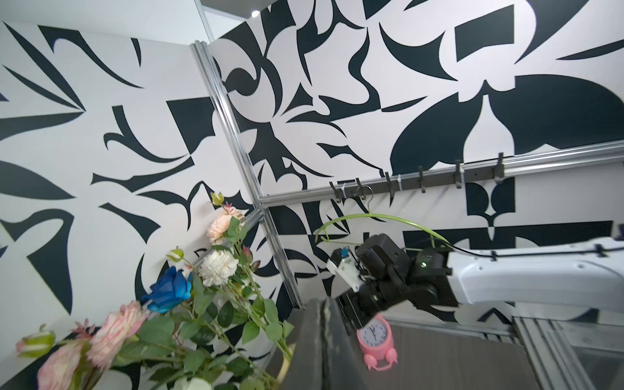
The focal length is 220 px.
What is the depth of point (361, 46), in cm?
50.5
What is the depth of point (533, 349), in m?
0.534
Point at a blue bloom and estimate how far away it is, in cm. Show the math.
Pixel: (172, 287)
Endpoints: (157, 281), (179, 303)
Size in pixels = sqrt((179 - 157)^2 + (303 - 281)^2) = 31 px
Actual size: about 4.9 cm
Depth = focal length * actual size / size in pixels = 220 * 4.9 / 31 = 34.8 cm
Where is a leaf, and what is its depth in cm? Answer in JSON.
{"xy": [250, 331], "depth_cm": 44.9}
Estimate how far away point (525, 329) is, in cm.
57.5
